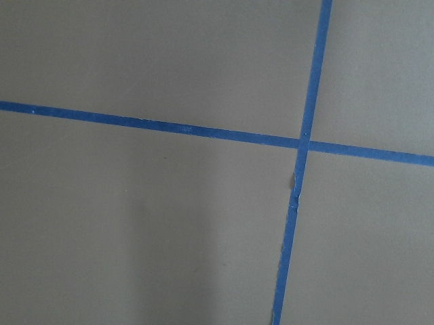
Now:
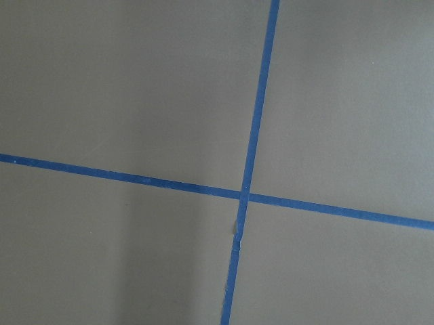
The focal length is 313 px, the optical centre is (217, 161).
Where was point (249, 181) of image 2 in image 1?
[310, 127]
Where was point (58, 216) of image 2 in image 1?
[88, 173]
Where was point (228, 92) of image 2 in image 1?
[284, 17]
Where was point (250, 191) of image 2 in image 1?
[310, 139]
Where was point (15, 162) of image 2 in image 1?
[33, 112]
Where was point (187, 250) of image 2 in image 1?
[237, 208]
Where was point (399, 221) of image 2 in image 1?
out of view
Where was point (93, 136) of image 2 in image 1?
[122, 78]
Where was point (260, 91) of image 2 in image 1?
[324, 14]
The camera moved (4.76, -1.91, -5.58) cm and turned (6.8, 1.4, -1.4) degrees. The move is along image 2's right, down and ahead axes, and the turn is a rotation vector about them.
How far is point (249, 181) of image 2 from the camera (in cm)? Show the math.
Match in image 1: (310, 127)
Lens distortion: small
With the camera's turn undone = (310, 127) rotated by (-6.8, -1.4, 1.4) degrees = (302, 167)
Disparity in x = 302 − 249 = 53 px
Pixels from centre = 302 − 217 = 85 px
Depth = (focal length × move right − pixels from centre × move ahead) ÷ disparity = (313 × 4.76 − 85 × (-5.58)) ÷ 53 = (1489.88 − (-474.3)) ÷ 53 = 1964.18 ÷ 53 = 37.1 cm
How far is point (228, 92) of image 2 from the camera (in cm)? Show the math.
Match in image 1: (284, 17)
Lens distortion: small
With the camera's turn undone = (284, 17) rotated by (-6.8, -1.4, 1.4) degrees = (276, 62)
Disparity in x = 276 − 228 = 48 px
Pixels from centre = 276 − 217 = 59 px
Depth = (focal length × move right − pixels from centre × move ahead) ÷ disparity = (313 × 4.76 − 59 × (-5.58)) ÷ 48 = (1489.88 − (-329.22)) ÷ 48 = 1819.1 ÷ 48 = 37.9 cm
